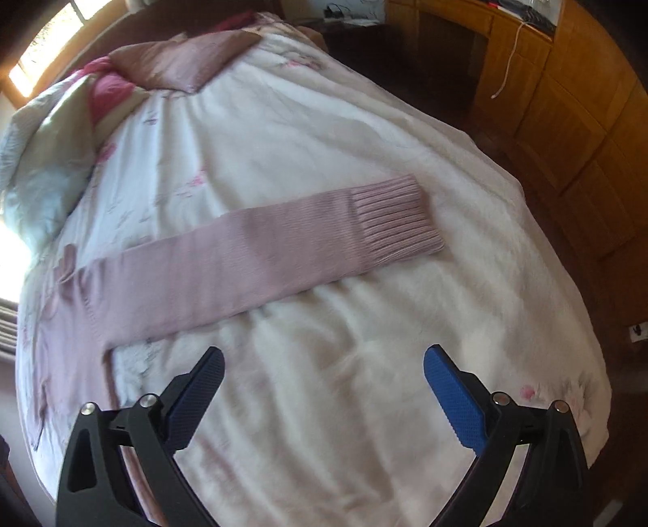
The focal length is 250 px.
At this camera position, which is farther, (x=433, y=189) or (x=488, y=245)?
(x=433, y=189)

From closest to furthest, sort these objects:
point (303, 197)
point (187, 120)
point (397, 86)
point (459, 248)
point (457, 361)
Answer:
point (457, 361) < point (459, 248) < point (303, 197) < point (187, 120) < point (397, 86)

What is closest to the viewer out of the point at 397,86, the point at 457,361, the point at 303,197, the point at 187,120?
the point at 457,361

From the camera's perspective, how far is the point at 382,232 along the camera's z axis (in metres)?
0.25

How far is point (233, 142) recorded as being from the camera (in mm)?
357

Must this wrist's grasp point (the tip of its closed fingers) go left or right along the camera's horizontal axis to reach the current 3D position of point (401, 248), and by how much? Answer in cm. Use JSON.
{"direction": "right", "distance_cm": 7.5}

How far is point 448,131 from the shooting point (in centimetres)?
35.1

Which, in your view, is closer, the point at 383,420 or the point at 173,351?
the point at 383,420

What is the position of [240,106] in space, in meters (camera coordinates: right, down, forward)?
(-0.178, -0.359, 0.415)

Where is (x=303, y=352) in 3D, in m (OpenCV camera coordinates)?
(-0.019, 0.072, 0.229)

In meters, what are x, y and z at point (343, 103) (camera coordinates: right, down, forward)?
(0.032, -0.290, 0.345)

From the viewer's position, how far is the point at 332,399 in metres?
0.21

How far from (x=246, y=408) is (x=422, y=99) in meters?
1.61

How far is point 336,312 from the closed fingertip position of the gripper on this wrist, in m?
0.11

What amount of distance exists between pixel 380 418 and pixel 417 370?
5.7 cm

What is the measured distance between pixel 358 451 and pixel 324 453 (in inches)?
1.30

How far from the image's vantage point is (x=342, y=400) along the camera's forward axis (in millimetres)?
211

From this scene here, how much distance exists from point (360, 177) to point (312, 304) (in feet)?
0.51

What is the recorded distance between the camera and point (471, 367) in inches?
7.53

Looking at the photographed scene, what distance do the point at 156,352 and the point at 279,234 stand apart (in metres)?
0.21

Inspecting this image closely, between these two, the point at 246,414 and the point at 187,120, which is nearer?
the point at 246,414

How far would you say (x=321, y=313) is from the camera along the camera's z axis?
237 millimetres

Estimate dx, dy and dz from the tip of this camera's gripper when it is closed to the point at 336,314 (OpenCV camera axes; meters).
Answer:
(0.010, 0.000, 0.106)

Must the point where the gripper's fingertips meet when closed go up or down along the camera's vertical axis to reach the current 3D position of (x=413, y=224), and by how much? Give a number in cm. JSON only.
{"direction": "up", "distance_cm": 8.9}

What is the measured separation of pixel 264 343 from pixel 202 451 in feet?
0.53

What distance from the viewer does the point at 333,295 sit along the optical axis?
0.789 ft

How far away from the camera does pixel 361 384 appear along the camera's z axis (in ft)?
0.70
